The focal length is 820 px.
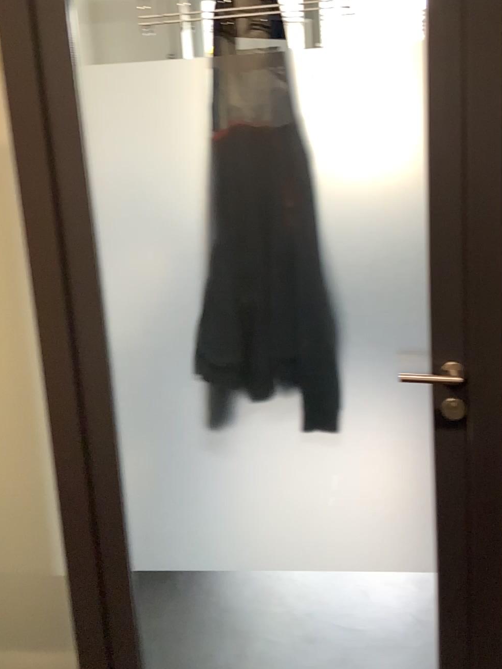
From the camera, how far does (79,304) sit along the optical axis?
74.3 inches

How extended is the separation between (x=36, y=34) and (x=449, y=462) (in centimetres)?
132

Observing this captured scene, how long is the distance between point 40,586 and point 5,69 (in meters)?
1.34

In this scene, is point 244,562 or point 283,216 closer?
point 283,216

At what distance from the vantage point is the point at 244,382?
1.97 meters

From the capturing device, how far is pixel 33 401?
6.60 feet

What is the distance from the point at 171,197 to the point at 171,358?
0.38 m

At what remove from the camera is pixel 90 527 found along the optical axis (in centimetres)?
203

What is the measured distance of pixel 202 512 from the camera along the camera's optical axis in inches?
79.2

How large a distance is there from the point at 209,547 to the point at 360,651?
77cm

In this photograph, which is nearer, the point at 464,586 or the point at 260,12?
the point at 260,12

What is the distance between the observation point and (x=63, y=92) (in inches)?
69.5

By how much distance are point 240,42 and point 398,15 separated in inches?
13.7

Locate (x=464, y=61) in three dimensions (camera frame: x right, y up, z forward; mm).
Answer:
(434, 554, 1637)

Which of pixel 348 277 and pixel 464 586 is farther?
pixel 464 586

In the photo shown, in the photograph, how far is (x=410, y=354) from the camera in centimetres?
187

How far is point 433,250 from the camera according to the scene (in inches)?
69.7

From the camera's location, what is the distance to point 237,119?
1804 mm

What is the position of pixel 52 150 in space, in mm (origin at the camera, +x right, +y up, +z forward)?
(-442, 408, 1792)

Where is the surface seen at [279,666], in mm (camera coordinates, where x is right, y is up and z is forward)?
(84, -976, 2464)

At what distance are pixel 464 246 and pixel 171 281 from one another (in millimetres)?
654
